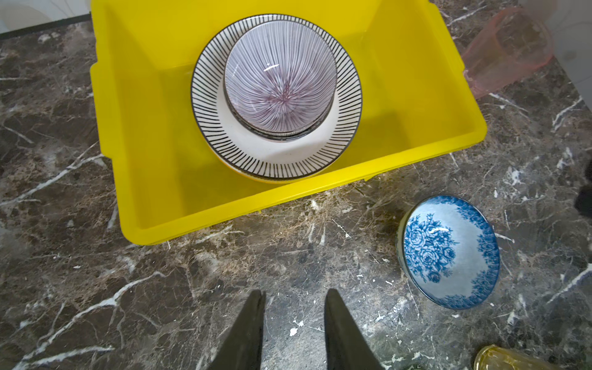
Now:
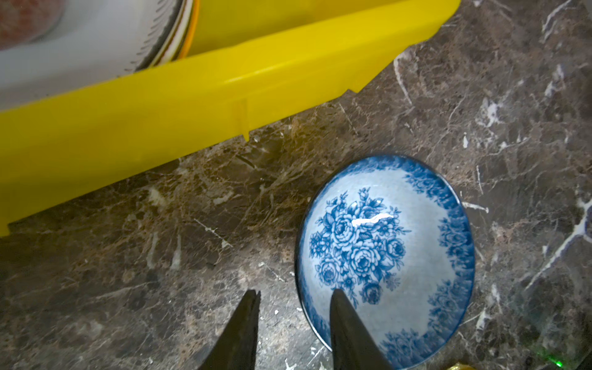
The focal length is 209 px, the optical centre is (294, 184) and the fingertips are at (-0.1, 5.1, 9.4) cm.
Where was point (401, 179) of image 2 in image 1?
[454, 210]
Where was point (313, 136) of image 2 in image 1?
[396, 181]
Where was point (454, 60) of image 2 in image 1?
[486, 141]
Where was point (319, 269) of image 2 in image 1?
[404, 256]
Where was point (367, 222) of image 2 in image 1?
[431, 234]
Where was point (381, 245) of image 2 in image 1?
[439, 250]
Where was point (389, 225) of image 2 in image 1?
[445, 238]
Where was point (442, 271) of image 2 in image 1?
[480, 265]
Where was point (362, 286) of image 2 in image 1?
[427, 272]
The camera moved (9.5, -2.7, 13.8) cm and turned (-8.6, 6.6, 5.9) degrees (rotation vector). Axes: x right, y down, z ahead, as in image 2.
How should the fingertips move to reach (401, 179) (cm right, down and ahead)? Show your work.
Same point in image 1: (454, 210)
Lens distortion: small
Corrected for the turn = (454, 210) rotated by (8.6, -6.6, -5.9) degrees = (419, 164)
Disparity in x = 419 - 401 = 18 px
Pixels from centre = 419 - 294 = 125 px
Depth = (focal length * move right - pixels from centre * move ahead) / disparity = (209 * 9.5 - 125 * 13.8) / 18 = (1985.5 - 1725) / 18 = 260.5 / 18 = 14.5 cm
Right of the camera = (x - centre x) * depth / focal length = (401 - 294) * 14.5 / 209 = 7.4 cm
Down from the camera = (y - centre y) * depth / focal length = (179 - 184) * 14.5 / 209 = -0.3 cm
Offset = (right, down, depth) - fingertips = (7.4, -0.3, 14.5) - (-0.1, 5.1, 9.4) = (7.5, -5.4, 5.1) cm
Between the fingers? no
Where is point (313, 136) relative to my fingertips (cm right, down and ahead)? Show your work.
Same point in image 1: (396, 181)
Lens distortion: small
Corrected for the turn = (396, 181) rotated by (8.6, -6.6, -5.9) degrees = (367, 141)
Disparity in x = 367 - 313 = 54 px
Pixels from centre = 367 - 294 = 73 px
Depth = (focal length * move right - pixels from centre * move ahead) / disparity = (209 * 9.5 - 73 * 13.8) / 54 = (1985.5 - 1007.4) / 54 = 978.1 / 54 = 18.1 cm
Right of the camera ≈ 1.6 cm
Down from the camera ≈ -3.9 cm
Offset = (right, down, depth) - fingertips = (1.6, -3.9, 18.1) - (-0.1, 5.1, 9.4) = (1.7, -9.0, 8.7) cm
Between the fingers? no
